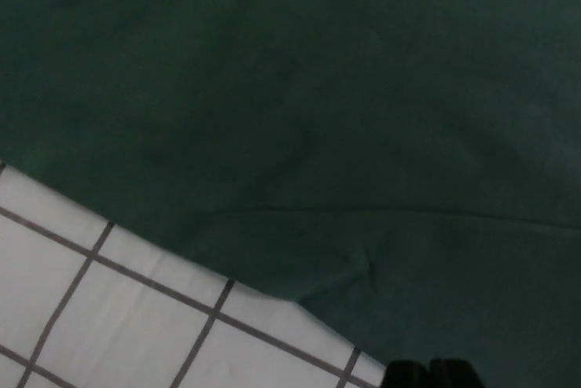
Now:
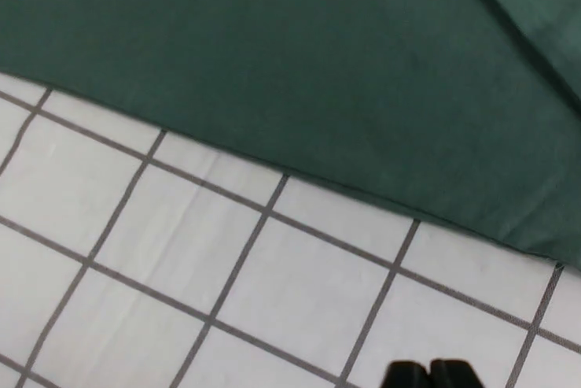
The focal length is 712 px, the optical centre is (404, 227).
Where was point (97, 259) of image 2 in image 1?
[101, 251]
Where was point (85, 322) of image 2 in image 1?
[89, 314]
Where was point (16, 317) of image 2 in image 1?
[20, 310]
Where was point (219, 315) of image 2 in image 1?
[223, 308]
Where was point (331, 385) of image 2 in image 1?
[335, 377]
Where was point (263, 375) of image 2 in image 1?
[268, 366]
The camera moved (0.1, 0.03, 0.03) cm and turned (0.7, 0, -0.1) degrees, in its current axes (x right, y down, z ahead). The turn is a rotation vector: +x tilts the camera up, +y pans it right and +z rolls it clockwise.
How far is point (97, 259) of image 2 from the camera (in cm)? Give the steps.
In image 1: (101, 251)
Lens distortion: small
Without the rotation = (101, 251) rotated by (-0.7, 0, 0.1) degrees = (101, 259)
Shift in x = 101 − 97 = 4 px, too small to triangulate
Depth ≈ 23.9 cm
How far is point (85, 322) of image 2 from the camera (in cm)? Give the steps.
In image 1: (89, 314)
Lens distortion: small
Without the rotation = (89, 314) rotated by (-0.7, 0, 0.1) degrees = (88, 322)
Shift in x = 88 − 85 = 3 px, too small to triangulate
Depth ≈ 23.4 cm
